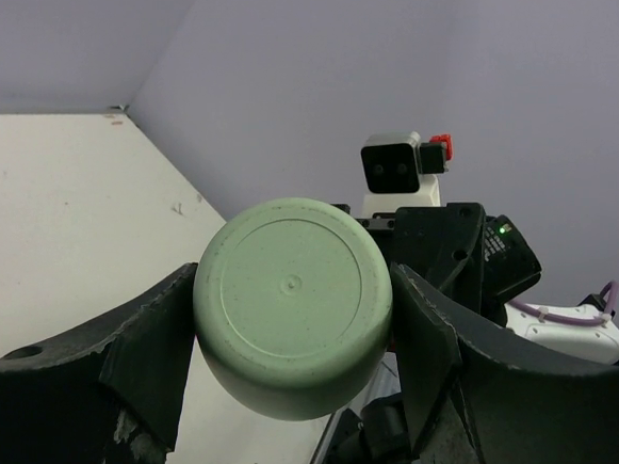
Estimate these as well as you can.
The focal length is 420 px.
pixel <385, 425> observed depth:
21.2 inches
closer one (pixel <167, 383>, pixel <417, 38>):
pixel <167, 383>
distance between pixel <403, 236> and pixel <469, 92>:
21.2 inches
